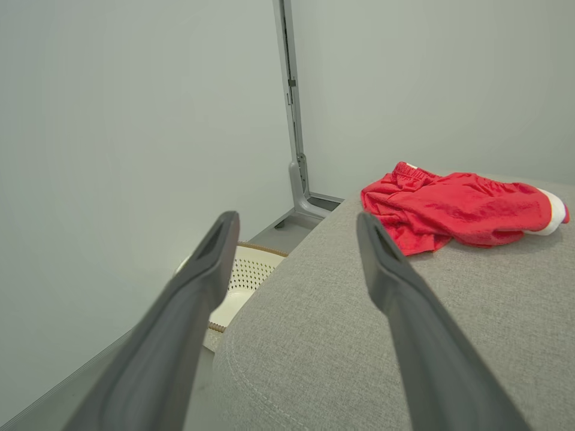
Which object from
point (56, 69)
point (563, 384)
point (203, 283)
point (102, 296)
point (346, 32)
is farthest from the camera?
point (346, 32)

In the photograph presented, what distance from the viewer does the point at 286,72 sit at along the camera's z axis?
33.82 inches

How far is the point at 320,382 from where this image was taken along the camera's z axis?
245mm

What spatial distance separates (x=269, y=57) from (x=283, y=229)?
55.7 cm

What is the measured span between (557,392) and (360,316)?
149 mm

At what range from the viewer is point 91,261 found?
21.84 inches

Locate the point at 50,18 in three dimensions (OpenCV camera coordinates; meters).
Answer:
(-0.362, -0.301, 0.414)

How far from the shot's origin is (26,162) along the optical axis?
0.44 m

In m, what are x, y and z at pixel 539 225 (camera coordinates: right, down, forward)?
(0.255, 0.011, 0.290)

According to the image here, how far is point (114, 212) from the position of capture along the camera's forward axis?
56.5 centimetres

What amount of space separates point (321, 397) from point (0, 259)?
20.86 inches

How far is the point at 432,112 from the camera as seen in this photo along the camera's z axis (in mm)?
762

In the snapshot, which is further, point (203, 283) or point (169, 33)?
point (169, 33)

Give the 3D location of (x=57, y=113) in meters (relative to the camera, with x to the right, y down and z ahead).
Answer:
(-0.372, -0.166, 0.454)

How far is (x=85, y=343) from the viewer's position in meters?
0.58

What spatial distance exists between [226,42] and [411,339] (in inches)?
29.80

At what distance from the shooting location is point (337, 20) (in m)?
0.79

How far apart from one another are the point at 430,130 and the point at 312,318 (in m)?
0.70

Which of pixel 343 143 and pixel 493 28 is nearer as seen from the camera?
pixel 493 28

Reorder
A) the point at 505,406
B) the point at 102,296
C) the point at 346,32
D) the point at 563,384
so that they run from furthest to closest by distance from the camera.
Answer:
the point at 346,32 > the point at 102,296 > the point at 563,384 > the point at 505,406

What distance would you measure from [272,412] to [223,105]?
25.52 inches

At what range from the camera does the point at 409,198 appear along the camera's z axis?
364 millimetres

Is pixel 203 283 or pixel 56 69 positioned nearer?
pixel 203 283
